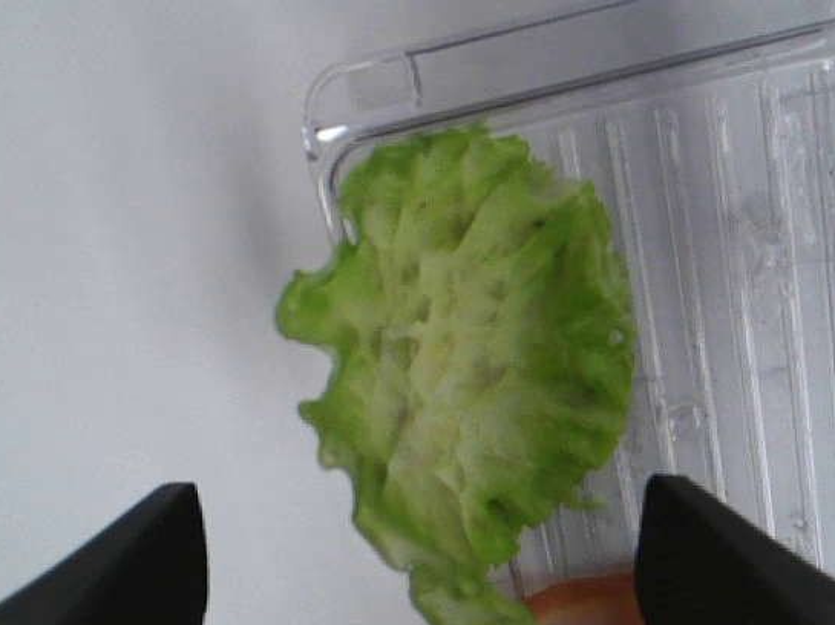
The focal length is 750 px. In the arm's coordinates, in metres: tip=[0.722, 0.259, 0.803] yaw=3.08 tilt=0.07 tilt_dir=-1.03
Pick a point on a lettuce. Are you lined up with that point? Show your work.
Lettuce: pixel (472, 320)
Going straight down, the gripper lands at: (419, 533)
Error right in the picture ≈ 0.010 m
Error up in the picture ≈ 0.021 m
Picture right, in the arm's axes = (cos(yaw), sin(yaw)) = (cos(3.08), sin(3.08)) = (-0.998, 0.062)
Picture up, in the arm's axes = (-sin(yaw), cos(yaw)) = (-0.062, -0.998)
Move = error right · picture right + error up · picture up = 0.010 · (-0.998, 0.062) + 0.021 · (-0.062, -0.998) = (-0.011, -0.020) m
Target = tip + move = (0.722, 0.259) + (-0.011, -0.020) = (0.711, 0.239) m
Distance to move = √((-0.011)² + (-0.020)²) = 0.023 m
Lined up (within 0.02 m)? 0.023 ≥ 0.02, so no
